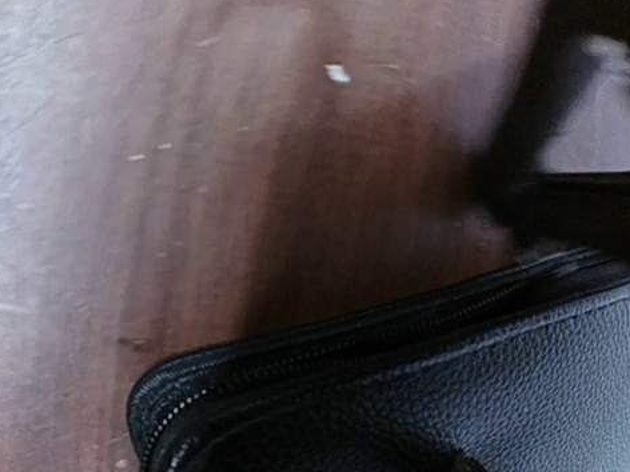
Relative to the camera, point (x=247, y=415) sits at a depth of 69 millimeters.
Point (x=379, y=415) and point (x=96, y=430) are 65 millimeters apart.
In terms of distance to the camera, between point (x=335, y=439) and point (x=561, y=428) the larger belongs to point (x=561, y=428).
Between point (x=247, y=415) and point (x=561, y=428), the distance is 85 millimeters.
The depth of point (x=379, y=415) is 78 millimeters.
The segment joining point (x=28, y=152) and point (x=302, y=452) has a length of 78 millimeters.
